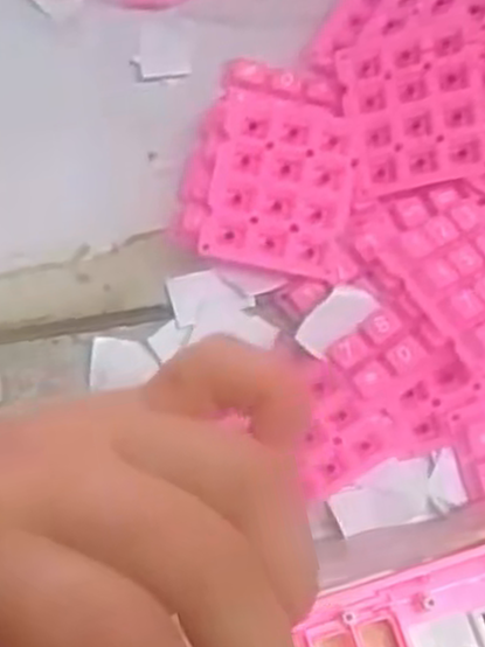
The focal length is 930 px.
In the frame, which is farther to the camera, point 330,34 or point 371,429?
point 330,34

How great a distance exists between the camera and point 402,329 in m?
0.334

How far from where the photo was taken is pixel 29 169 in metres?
0.375

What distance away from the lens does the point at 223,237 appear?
34.2 cm

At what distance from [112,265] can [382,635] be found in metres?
0.166

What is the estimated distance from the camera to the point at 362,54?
363mm

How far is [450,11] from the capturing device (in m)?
0.370

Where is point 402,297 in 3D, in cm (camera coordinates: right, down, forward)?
(5.7, -0.9, 33.5)

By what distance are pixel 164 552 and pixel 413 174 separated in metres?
0.218

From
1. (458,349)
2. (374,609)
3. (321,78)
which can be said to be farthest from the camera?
(321,78)

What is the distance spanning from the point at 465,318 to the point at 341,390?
0.051 m

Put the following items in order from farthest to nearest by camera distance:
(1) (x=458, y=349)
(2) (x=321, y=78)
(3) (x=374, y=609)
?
(2) (x=321, y=78)
(1) (x=458, y=349)
(3) (x=374, y=609)

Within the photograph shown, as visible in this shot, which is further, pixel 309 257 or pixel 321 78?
pixel 321 78

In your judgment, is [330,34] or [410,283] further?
[330,34]

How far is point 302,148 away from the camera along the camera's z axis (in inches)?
13.58

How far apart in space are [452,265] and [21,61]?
0.650 ft

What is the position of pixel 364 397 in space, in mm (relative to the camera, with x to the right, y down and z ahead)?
(44, 27, 333)

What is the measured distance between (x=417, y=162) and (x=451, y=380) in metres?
0.081

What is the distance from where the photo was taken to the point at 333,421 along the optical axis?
33.6 cm

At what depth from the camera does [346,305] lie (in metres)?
0.337

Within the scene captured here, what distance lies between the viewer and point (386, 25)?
0.376m

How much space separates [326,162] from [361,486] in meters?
0.118

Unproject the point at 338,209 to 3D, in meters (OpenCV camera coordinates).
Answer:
(0.035, -0.041, 0.344)
